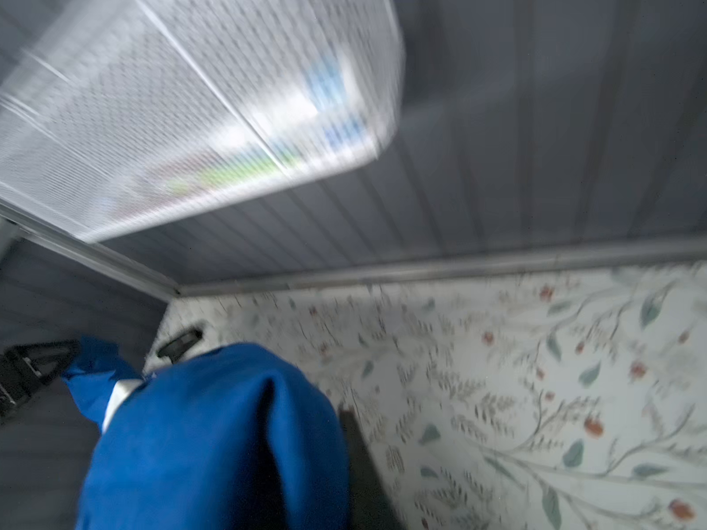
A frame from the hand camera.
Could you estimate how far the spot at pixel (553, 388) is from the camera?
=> approx. 36.1 centimeters
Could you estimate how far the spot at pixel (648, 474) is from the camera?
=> approx. 30.4 centimeters
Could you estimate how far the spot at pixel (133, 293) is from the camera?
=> approx. 74.2 centimeters
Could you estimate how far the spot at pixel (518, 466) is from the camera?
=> approx. 34.5 centimeters
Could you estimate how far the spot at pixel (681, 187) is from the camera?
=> approx. 30.1 centimeters
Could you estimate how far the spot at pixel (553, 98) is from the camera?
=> approx. 24.5 centimeters
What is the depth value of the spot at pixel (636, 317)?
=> approx. 35.7 centimeters
